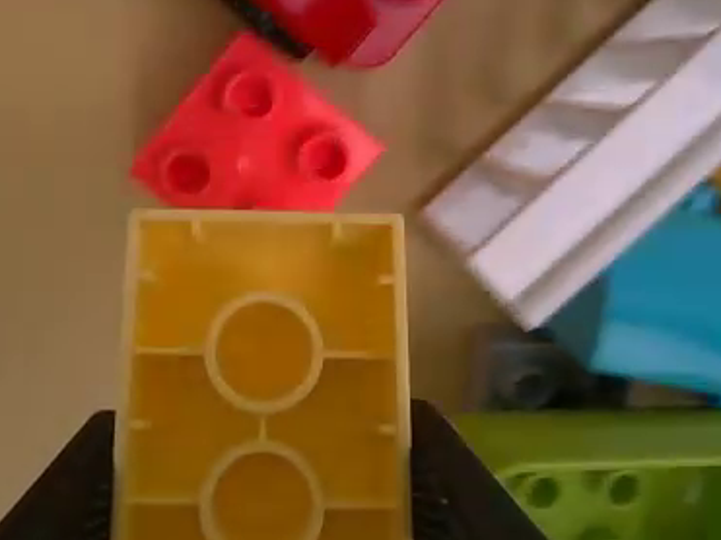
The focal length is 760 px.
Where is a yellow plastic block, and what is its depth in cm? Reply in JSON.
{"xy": [265, 410], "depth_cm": 8.1}
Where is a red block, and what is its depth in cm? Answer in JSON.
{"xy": [251, 138], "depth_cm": 13.6}
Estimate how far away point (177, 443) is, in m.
0.082
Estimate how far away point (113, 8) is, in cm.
14.9
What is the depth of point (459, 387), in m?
0.170
